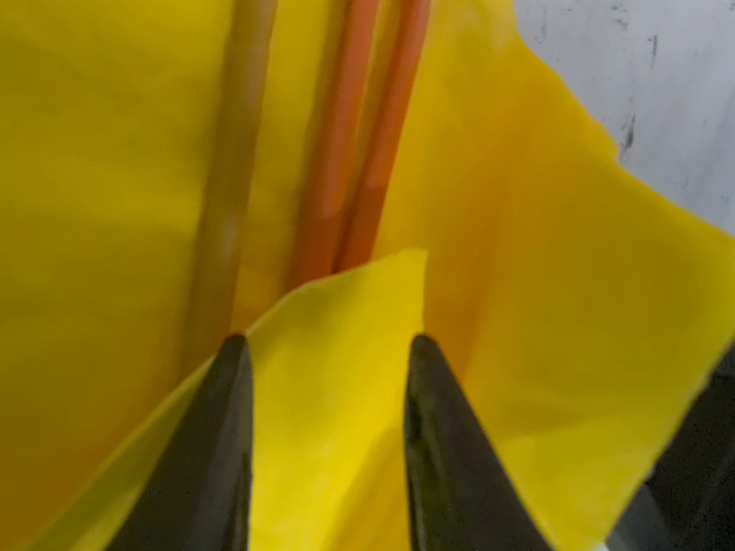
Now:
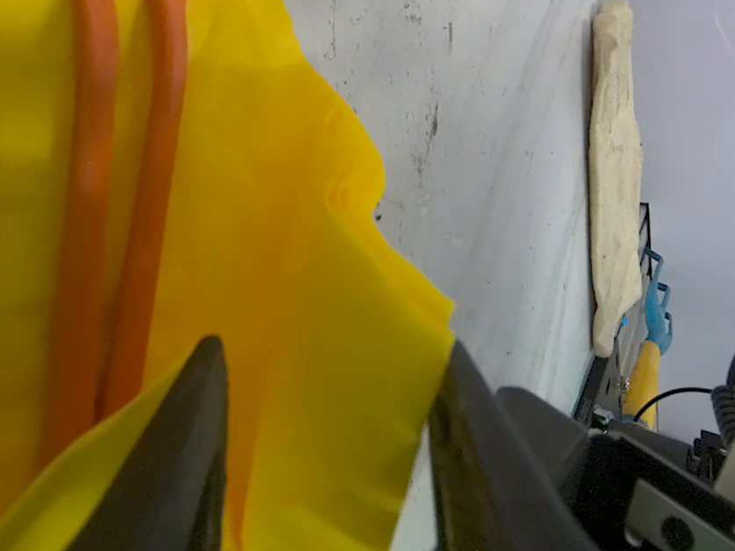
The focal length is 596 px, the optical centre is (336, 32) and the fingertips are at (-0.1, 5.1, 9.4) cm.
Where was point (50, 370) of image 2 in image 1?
[296, 249]
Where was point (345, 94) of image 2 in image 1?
[558, 72]
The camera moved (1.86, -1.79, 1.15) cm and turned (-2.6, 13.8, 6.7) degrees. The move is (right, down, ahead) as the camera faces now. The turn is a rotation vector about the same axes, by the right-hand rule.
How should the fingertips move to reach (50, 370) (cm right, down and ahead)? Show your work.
Same point in image 1: (296, 249)
Lens distortion: small
Without the rotation = (296, 249) rotated by (2.6, -13.8, -6.7) degrees = (174, 239)
Parallax in y = 239 - 370 = -131 px
Pixels from centre = 239 - 32 = 207 px
Depth = (focal length · move down - pixels from centre · move ahead) / parallax = (596 · (-1.79) - 207 · 1.15) / (-131) = (-1066.84 - 238.05) / (-131) = -1304.89 / (-131) = 10.0 cm
Right of the camera ≈ -4.8 cm
Down from the camera ≈ 5.3 cm
From the fingertips = (right, down, depth) - fingertips = (-4.8, 5.3, 10.0) - (-0.1, 5.1, 9.4) = (-4.7, 0.2, 0.6) cm
Between the fingers? maybe
